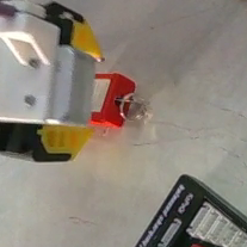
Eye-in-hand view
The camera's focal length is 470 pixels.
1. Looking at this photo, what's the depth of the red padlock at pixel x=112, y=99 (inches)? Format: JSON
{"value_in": 13.9}
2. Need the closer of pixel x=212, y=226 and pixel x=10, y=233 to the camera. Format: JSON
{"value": "pixel x=212, y=226"}
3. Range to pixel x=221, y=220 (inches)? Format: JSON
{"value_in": 10.3}
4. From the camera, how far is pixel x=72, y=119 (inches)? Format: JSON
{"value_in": 9.8}
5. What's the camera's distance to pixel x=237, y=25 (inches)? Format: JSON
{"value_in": 12.6}
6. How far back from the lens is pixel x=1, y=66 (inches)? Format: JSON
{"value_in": 10.0}
